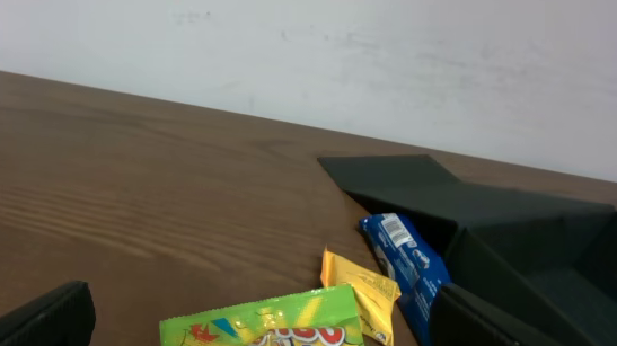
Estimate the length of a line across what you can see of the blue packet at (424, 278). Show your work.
Actual size ≈ 4.0 cm
Edges: (402, 290), (445, 268)
Size in pixels = sqrt((445 - 402)^2 + (290 - 268)^2) = 48 px
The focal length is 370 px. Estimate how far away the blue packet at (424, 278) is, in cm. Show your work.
Depth = focal length * actual size / size in pixels = 370 * 4.0 / 48 = 30.8 cm
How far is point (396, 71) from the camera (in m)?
0.566
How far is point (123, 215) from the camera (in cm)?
36.2
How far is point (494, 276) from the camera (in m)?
0.269
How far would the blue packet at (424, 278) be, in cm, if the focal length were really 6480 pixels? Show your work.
Depth = focal length * actual size / size in pixels = 6480 * 4.0 / 48 = 540.0 cm
